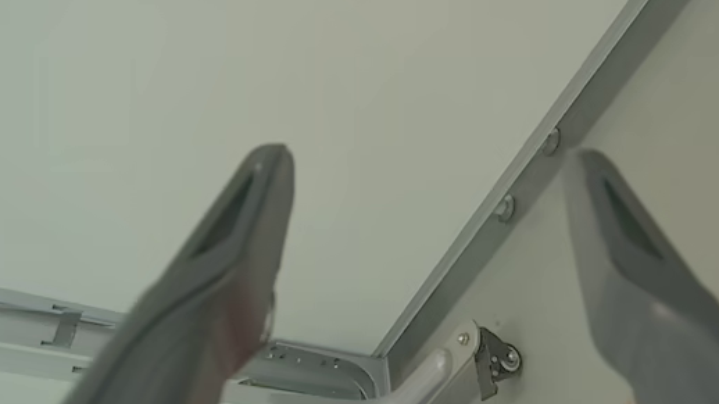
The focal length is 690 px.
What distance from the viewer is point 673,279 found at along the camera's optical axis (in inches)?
3.16

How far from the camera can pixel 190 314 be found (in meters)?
0.081

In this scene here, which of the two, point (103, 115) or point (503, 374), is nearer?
point (103, 115)

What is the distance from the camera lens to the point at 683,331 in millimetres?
74

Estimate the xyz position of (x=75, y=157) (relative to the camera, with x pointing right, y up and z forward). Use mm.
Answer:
(-290, 47, 715)

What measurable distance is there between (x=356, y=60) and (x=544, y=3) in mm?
195

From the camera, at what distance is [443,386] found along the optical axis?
2.669 ft

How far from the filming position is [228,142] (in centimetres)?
72.0

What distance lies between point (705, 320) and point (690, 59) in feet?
2.203

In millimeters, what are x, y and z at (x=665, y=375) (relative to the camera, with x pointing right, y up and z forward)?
(33, -19, 74)

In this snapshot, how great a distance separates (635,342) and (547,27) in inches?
24.69

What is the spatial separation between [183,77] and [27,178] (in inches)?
8.13

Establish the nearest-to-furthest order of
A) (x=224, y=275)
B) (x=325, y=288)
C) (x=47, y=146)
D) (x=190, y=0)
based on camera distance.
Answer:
(x=224, y=275), (x=190, y=0), (x=47, y=146), (x=325, y=288)

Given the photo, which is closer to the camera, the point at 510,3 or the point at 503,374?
the point at 510,3

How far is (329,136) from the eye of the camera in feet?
2.386

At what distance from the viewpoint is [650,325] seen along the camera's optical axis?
0.256 feet

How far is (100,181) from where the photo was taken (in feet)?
2.424

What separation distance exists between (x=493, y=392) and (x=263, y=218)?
2.348 ft

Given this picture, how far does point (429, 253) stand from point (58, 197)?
42.9 cm

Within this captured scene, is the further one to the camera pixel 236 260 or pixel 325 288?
pixel 325 288

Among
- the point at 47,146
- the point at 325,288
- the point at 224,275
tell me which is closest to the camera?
the point at 224,275

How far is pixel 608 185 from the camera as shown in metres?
0.096

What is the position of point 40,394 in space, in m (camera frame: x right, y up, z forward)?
(-0.321, -0.193, 0.736)
